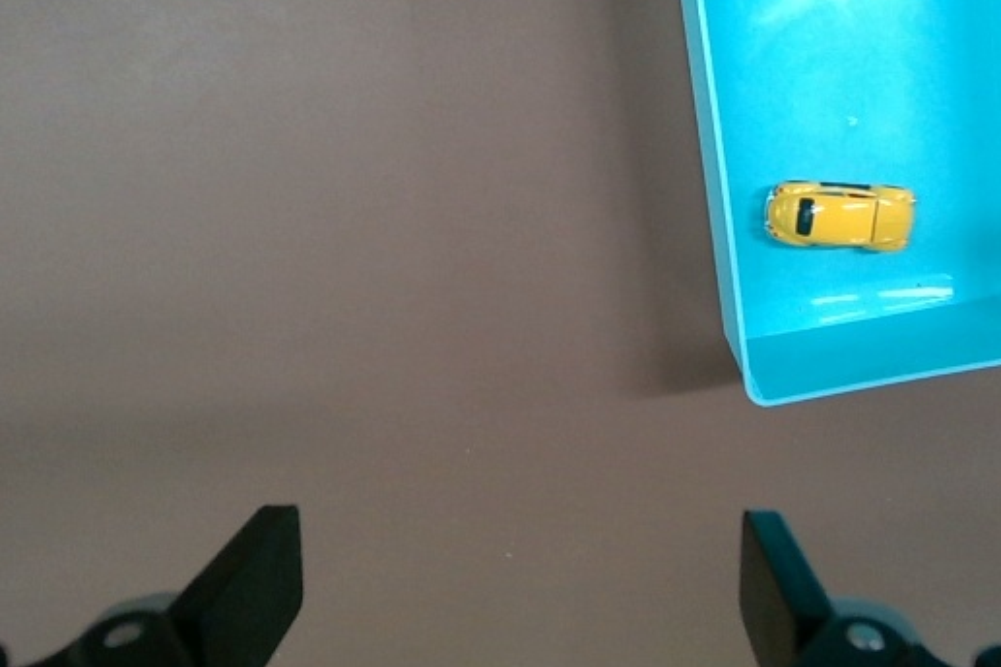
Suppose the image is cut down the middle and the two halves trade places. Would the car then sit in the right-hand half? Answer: No
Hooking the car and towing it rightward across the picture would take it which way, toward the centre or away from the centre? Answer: Away from the centre
